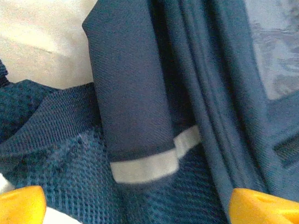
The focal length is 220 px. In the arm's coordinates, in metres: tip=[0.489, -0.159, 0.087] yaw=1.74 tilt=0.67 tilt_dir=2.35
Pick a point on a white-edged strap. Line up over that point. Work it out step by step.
White-edged strap: pixel (139, 123)
Spot straight below the gripper: (103, 175)
Offset right in the picture ≈ 0.004 m
Offset up in the picture ≈ 0.032 m
Picture right, in the arm's axes = (cos(yaw), sin(yaw)) = (cos(1.74), sin(1.74)) = (-0.168, 0.986)
Picture up, in the arm's axes = (-sin(yaw), cos(yaw)) = (-0.986, -0.168)
Move = offset right × picture right + offset up × picture up = 0.004 × (-0.168, 0.986) + 0.032 × (-0.986, -0.168) = (-0.032, -0.001) m
New position = tip + move = (0.489, -0.159) + (-0.032, -0.001) = (0.457, -0.160) m
Length of the move = √((-0.032)² + (-0.001)²) = 0.032 m
Lined up before the move (within 0.02 m)? 0.032 ≥ 0.02, so no
